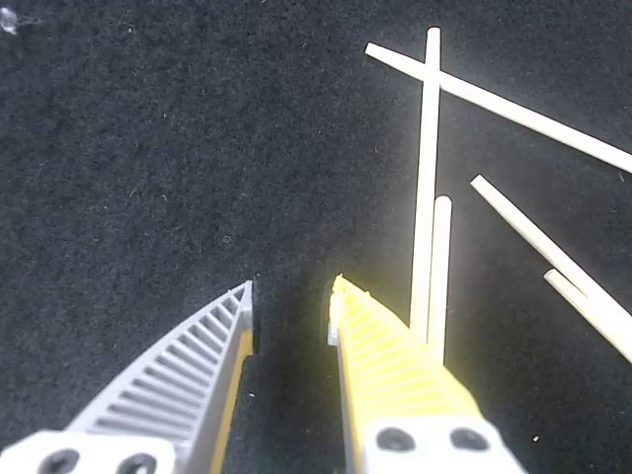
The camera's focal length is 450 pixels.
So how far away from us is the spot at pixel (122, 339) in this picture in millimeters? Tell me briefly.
Its depth is about 143 mm.

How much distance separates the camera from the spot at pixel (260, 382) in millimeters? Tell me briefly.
Roughly 143 mm from the viewpoint.

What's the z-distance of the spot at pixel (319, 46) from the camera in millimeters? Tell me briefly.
I'd say 171 mm.

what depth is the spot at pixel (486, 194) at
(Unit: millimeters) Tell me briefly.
Somewhere near 161 mm.

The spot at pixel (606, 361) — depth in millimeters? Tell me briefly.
That's 150 mm.

